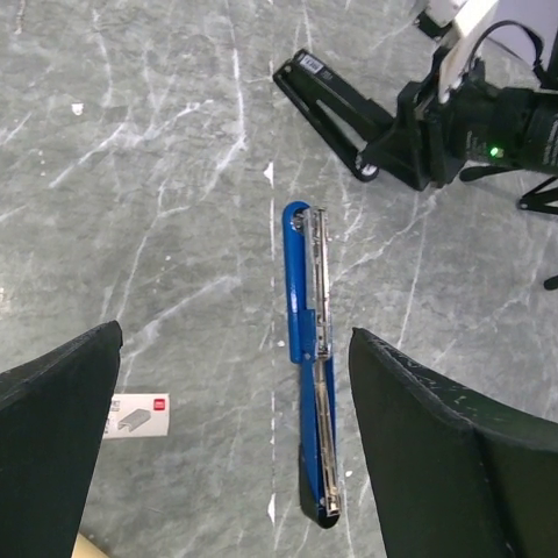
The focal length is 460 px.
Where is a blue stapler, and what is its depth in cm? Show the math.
Location: (303, 221)
Edge pixels: (303, 202), (319, 525)
Span in the image = sqrt((319 - 303)^2 + (525 - 202)^2) = 323 px
Actual span: about 28.7 cm
Depth = focal length * actual span / span in the image = 460 * 28.7 / 323 = 40.9 cm
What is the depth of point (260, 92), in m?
0.445
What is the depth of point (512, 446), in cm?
5.7
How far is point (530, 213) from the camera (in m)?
0.663
